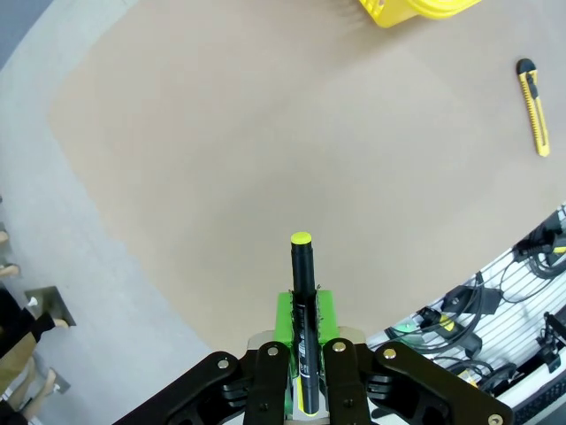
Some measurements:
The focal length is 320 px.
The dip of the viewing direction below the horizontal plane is 73 degrees.
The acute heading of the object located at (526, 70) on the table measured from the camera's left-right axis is 74 degrees.
